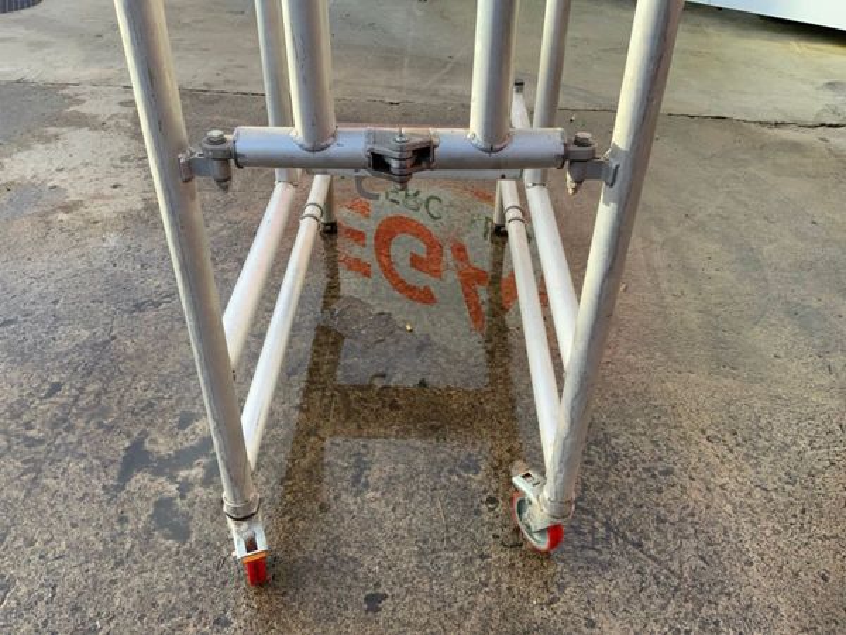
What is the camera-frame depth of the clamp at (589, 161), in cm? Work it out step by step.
Edge pixels: (576, 132), (576, 193)
Physical size parallel to the image plane ≈ 7.9 cm
Size in the image = 193 - 132 = 61 px
Focal length ≈ 710 px
Distance = focal length × physical size / size in the image = 710 × 7.9 / 61 = 92.0 cm
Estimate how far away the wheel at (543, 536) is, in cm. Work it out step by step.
Edge pixels: (510, 499), (562, 541)
Physical size parallel to the image plane ≈ 13.5 cm
Size in the image = √((562 - 510)² + (541 - 499)²) = 67 px
Distance = focal length × physical size / size in the image = 710 × 13.5 / 67 = 143.1 cm
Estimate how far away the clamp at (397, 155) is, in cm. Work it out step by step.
Edge pixels: (366, 155), (434, 155)
Physical size parallel to the image plane ≈ 8.7 cm
Size in the image = 434 - 366 = 68 px
Distance = focal length × physical size / size in the image = 710 × 8.7 / 68 = 90.8 cm
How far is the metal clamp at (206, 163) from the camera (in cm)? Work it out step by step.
Edge pixels: (219, 130), (219, 188)
Physical size parallel to the image plane ≈ 7.6 cm
Size in the image = 188 - 130 = 58 px
Distance = focal length × physical size / size in the image = 710 × 7.6 / 58 = 93.0 cm
